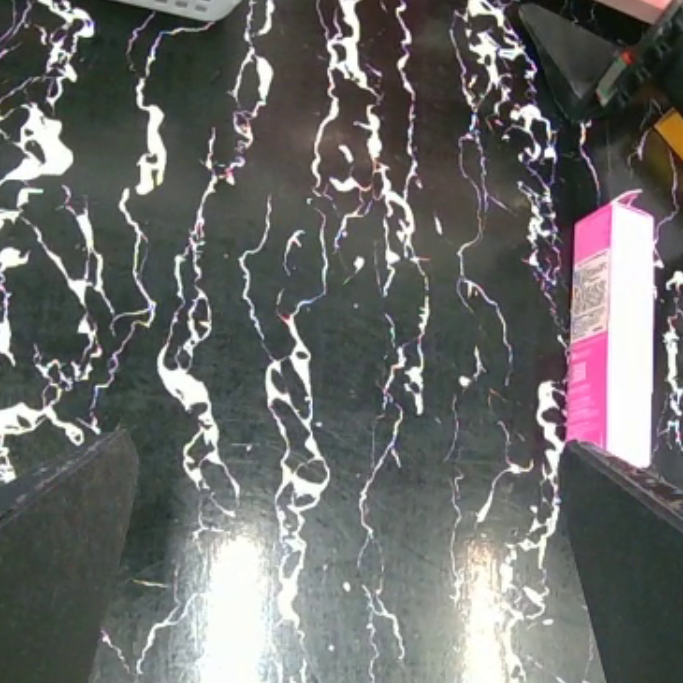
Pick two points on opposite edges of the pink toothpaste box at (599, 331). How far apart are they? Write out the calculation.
Actual span ≈ 4.6 cm
Endpoints: (570, 331), (651, 333)
Span in the image = √((651 − 570)² + (333 − 331)²) = 81 px
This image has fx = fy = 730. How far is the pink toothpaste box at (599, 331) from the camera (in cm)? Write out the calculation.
Depth = focal length × actual span / span in the image = 730 × 4.6 / 81 = 41.5 cm
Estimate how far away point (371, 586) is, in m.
0.374
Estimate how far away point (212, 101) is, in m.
0.404
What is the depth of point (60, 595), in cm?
11.2
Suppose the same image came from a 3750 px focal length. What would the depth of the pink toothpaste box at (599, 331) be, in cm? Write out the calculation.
Depth = focal length × actual span / span in the image = 3750 × 4.6 / 81 = 213.0 cm
